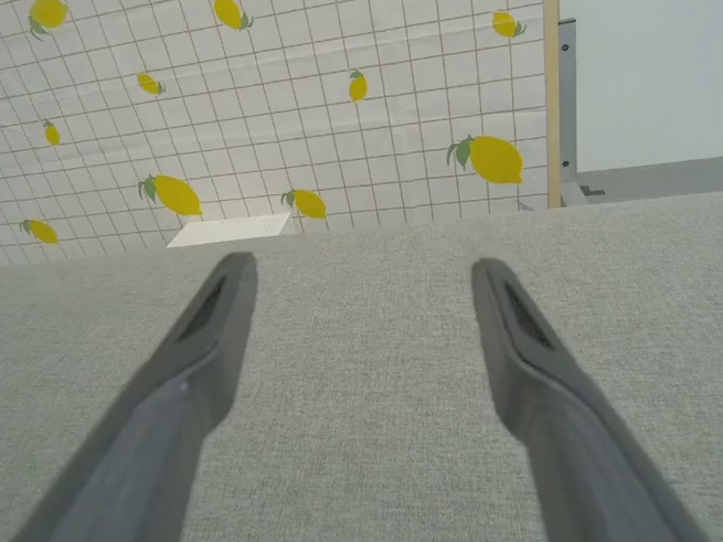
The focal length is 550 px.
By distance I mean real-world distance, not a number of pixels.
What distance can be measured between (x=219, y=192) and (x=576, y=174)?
0.683 metres

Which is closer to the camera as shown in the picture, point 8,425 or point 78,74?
point 8,425

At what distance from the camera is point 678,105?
3.131ft

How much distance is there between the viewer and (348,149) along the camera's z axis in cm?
90.7

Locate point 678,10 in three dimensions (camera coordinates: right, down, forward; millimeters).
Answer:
(522, -428, 871)

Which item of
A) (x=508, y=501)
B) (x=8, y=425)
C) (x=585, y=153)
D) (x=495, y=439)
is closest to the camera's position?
(x=508, y=501)

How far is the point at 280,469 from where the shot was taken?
24.5 centimetres

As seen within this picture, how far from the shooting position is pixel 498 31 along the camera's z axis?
768 millimetres

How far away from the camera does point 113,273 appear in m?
0.452

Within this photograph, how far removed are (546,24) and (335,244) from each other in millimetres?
551

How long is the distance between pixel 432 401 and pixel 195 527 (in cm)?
11.4

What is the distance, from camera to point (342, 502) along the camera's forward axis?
0.227 metres

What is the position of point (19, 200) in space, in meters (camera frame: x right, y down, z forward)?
(-0.697, -0.143, 1.077)

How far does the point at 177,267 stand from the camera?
436 millimetres

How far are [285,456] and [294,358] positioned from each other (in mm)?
64

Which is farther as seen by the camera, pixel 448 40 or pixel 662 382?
pixel 448 40

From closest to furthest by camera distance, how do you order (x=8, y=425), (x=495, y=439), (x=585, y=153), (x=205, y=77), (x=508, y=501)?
(x=508, y=501) → (x=495, y=439) → (x=8, y=425) → (x=205, y=77) → (x=585, y=153)

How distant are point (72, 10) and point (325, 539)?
93.6 cm

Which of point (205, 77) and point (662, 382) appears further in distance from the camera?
point (205, 77)

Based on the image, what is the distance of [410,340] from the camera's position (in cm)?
30.0

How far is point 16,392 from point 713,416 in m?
0.362

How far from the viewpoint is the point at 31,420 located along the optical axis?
0.301 m

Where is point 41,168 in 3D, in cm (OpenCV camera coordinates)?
(-62.2, -19.8, 102.4)
